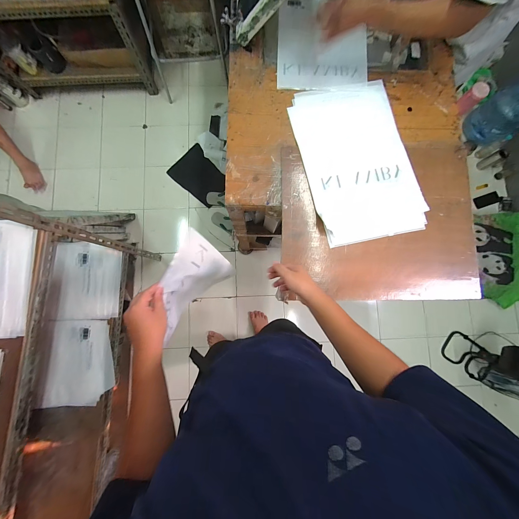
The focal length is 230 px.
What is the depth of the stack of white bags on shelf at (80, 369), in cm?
100.8
